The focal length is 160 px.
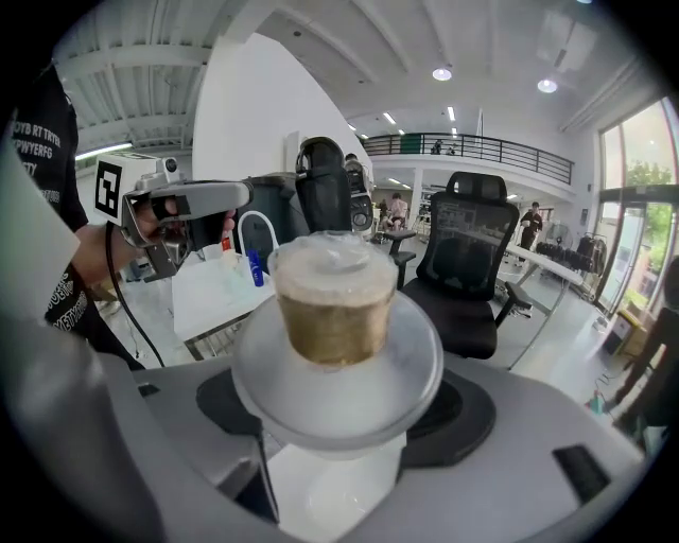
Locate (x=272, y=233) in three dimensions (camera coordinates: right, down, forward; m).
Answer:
(-0.305, -0.160, 0.661)

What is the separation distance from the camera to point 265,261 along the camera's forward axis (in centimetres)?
109.9

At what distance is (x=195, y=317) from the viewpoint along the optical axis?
1.644 ft

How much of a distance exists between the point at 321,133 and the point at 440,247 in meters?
2.906

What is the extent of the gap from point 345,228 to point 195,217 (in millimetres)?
618

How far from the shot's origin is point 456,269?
842mm

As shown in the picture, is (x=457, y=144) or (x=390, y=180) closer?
(x=457, y=144)

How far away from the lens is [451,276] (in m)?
0.867

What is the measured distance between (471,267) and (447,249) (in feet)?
0.590

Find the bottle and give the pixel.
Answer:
[333, 307]

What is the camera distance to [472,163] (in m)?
3.557

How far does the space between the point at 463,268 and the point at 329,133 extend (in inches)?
125.85

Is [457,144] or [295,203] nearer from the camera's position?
[295,203]

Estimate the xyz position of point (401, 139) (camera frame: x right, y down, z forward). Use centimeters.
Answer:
(217.0, -475.8, 465.6)

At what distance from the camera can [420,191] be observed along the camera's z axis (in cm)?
487.0

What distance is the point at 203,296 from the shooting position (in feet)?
2.047

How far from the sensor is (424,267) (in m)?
0.960

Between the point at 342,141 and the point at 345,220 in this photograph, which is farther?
the point at 342,141
